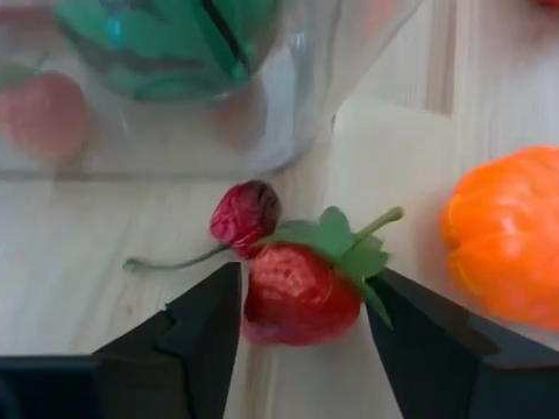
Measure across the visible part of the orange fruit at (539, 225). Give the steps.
Physical span ≈ 5.2 cm
Edge pixels: (539, 146), (539, 329)
Span in the image = 329 - 146 = 183 px
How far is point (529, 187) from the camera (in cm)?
10.0
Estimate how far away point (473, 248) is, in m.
0.104
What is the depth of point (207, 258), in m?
0.119
